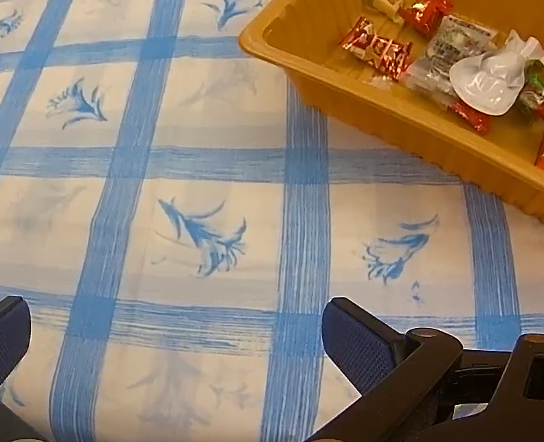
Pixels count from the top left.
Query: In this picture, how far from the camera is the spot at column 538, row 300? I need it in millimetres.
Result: 282 mm
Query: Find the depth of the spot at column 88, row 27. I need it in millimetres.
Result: 422 mm
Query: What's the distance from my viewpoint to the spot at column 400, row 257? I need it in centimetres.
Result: 30.2 cm
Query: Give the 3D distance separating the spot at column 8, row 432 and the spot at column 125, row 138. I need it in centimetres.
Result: 31.8 cm
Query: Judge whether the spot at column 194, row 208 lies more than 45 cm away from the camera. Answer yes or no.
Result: No
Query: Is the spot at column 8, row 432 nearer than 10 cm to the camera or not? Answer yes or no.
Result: Yes
